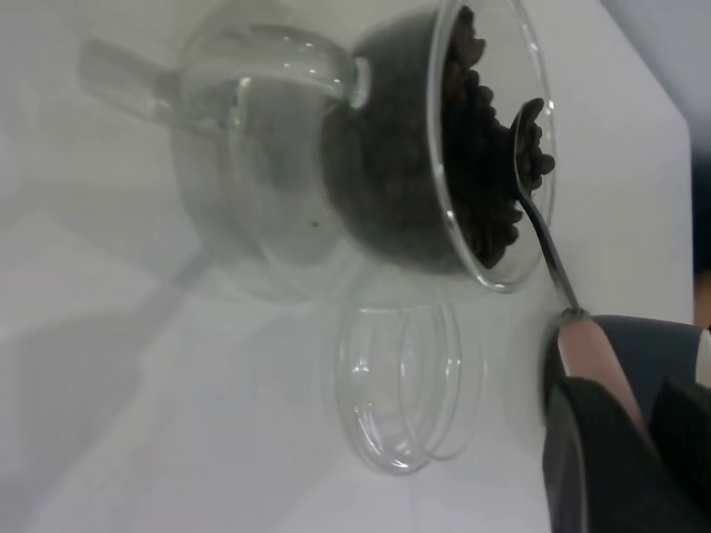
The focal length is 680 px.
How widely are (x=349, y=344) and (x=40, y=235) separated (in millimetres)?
131

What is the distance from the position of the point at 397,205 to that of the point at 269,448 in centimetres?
9.4

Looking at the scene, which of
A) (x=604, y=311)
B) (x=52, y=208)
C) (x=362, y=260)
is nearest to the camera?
(x=52, y=208)

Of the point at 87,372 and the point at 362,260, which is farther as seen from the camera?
the point at 362,260

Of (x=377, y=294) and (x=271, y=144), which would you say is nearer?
(x=271, y=144)

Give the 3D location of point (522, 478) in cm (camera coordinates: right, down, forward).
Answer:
(9.5, 12.2, 40.9)

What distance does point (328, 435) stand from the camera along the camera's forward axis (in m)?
0.26

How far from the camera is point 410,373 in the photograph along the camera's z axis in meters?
0.31

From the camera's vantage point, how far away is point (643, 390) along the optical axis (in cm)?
39.9

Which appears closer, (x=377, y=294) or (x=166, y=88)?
(x=166, y=88)

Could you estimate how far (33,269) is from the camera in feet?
0.53

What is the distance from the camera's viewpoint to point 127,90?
0.607ft

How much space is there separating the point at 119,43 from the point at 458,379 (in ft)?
0.75

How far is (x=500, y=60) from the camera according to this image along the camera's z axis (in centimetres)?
23.0

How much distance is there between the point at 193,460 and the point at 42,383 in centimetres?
5.4

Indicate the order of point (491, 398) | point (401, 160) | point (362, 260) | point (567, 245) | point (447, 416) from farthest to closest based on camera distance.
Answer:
point (567, 245), point (491, 398), point (447, 416), point (362, 260), point (401, 160)

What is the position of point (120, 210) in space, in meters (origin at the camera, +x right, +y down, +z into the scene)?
(-0.064, -0.017, 0.182)

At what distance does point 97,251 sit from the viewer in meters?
0.18

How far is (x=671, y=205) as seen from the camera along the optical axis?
2.717 ft

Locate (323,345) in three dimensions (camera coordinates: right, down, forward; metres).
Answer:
(-0.015, 0.027, 0.253)

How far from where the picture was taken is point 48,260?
0.17 meters

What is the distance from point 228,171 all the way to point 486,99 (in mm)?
82

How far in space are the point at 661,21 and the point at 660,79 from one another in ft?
0.46
